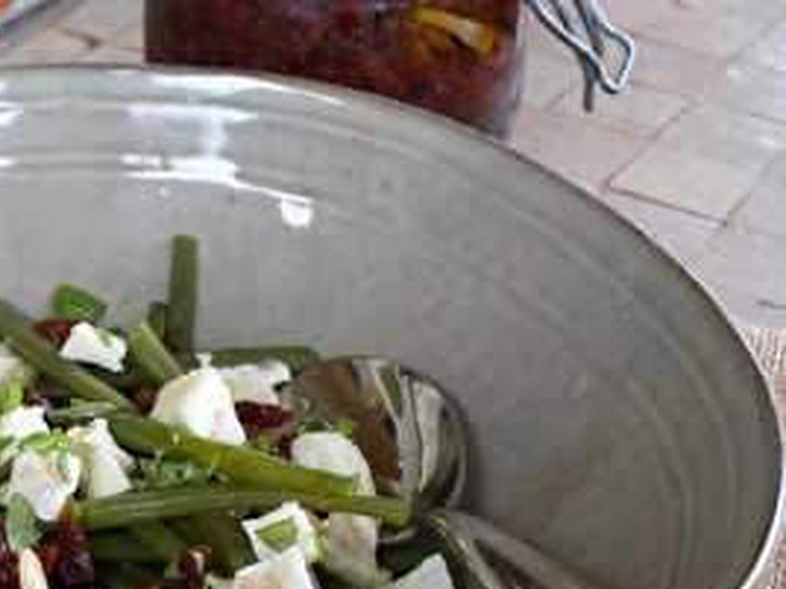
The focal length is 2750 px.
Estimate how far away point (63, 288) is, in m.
0.732
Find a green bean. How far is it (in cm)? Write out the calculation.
Pixel: (256, 470)
Edges: (109, 423), (409, 517)
Apparent size = √((409 − 109)² + (517 − 423)²) = 314 px
Physical size ≈ 7.4 cm
Distance = focal length × physical size / apparent size = 2750 × 7.4 / 314 = 64.8 cm
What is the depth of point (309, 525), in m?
0.636
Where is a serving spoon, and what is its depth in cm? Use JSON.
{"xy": [535, 587], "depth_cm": 57.9}
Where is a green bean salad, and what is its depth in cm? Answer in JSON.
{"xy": [65, 578], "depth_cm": 64.3}
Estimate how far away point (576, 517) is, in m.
0.640
